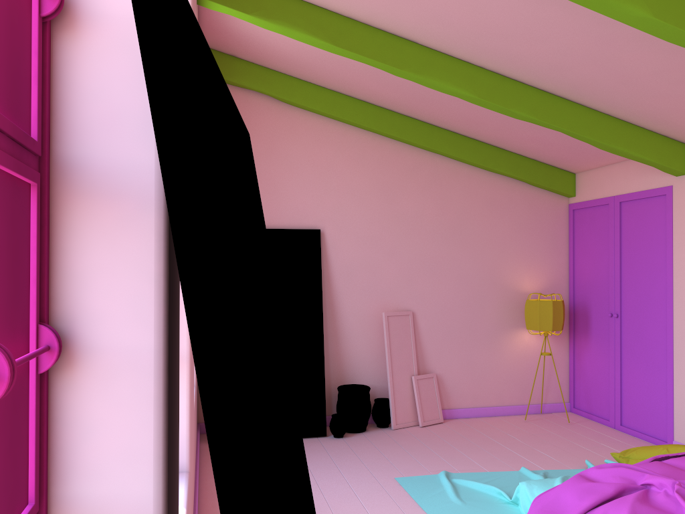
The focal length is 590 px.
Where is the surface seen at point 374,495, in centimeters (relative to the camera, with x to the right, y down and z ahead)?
(25, 180, 460)

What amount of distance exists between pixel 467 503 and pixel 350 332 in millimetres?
2640

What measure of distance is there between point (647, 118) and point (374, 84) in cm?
258

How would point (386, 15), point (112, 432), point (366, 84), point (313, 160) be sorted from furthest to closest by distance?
point (313, 160) > point (366, 84) > point (386, 15) > point (112, 432)

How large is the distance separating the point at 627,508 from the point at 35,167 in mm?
3547

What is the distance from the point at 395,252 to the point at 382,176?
893 millimetres

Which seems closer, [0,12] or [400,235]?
[0,12]

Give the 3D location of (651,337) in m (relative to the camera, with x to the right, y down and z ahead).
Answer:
(3.15, 0.75, 6.04)

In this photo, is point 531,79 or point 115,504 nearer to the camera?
point 115,504

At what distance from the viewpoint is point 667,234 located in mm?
5803

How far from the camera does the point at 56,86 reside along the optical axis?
1044mm

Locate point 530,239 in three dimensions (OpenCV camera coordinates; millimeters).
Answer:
(2295, -292, 7257)

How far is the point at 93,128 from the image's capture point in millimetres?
1057

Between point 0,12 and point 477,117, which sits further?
point 477,117

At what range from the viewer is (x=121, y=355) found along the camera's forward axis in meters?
1.06

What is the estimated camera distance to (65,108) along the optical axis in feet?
3.43

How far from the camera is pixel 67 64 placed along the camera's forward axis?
1.05 meters

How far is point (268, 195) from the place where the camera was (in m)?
6.54

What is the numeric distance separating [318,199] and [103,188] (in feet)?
18.5

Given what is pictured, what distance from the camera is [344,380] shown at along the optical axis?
6708mm

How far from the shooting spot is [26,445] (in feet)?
3.16

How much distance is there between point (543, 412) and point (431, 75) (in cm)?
443

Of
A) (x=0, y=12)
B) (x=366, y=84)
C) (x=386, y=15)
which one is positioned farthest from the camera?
(x=366, y=84)
